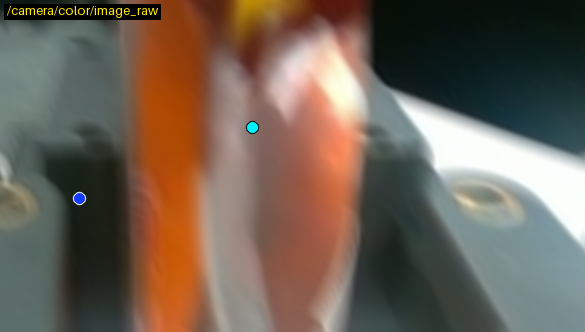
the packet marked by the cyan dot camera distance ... 6.4 cm
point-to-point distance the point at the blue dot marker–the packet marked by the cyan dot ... 2.8 cm
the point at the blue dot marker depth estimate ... 8.2 cm
